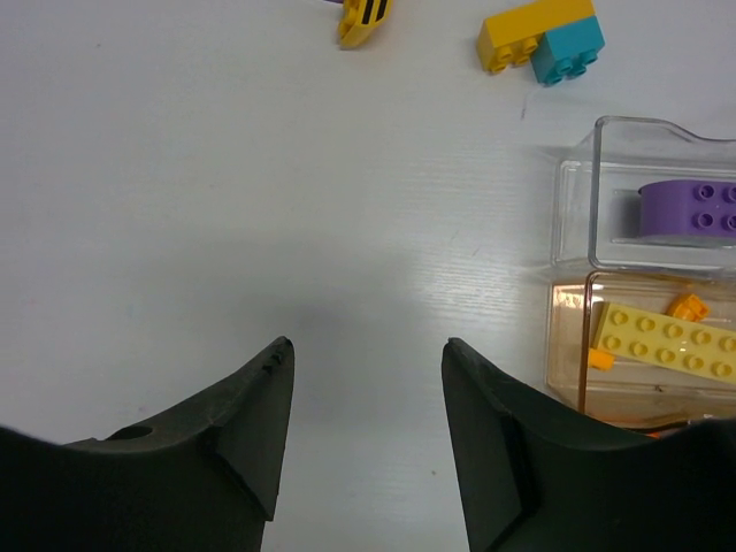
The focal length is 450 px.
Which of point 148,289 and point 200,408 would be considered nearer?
point 200,408

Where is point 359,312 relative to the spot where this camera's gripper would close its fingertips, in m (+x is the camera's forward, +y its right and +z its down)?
(0.150, -0.007, -0.001)

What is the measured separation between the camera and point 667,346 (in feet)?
0.892

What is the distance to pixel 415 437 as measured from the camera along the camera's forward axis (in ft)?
0.970

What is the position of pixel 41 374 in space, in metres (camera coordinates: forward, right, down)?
(0.307, -0.228, 0.065)

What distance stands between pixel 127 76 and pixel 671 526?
0.369m

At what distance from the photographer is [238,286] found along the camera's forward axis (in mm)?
302

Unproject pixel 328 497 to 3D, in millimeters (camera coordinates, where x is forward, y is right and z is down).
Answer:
(298, -30, 144)

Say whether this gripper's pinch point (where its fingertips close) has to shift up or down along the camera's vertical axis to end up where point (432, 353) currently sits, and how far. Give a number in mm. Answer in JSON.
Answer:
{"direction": "down", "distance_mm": 25}

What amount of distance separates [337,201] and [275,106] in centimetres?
7.8

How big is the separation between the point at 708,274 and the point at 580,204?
0.083m

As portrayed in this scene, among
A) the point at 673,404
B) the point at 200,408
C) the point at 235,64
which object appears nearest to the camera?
the point at 200,408

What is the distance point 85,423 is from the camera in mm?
306

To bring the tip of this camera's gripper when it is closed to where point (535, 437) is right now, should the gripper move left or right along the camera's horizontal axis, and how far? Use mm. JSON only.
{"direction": "right", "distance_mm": 27}

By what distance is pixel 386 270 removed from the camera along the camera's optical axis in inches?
11.75

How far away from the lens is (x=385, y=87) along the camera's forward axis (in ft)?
0.985

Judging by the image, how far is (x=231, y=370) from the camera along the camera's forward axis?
11.89 inches

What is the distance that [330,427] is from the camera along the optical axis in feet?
0.979

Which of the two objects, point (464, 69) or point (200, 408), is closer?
point (200, 408)

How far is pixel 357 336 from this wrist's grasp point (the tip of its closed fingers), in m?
0.151

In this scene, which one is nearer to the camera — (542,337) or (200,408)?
(200,408)

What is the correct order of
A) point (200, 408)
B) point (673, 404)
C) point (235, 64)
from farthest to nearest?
point (235, 64) → point (673, 404) → point (200, 408)

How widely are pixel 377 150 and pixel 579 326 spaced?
0.573 ft

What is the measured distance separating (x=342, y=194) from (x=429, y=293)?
0.087m

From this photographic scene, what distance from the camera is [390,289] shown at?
29.8cm

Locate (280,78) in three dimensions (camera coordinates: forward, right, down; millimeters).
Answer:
(304, -63, -135)

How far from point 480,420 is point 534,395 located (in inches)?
0.51
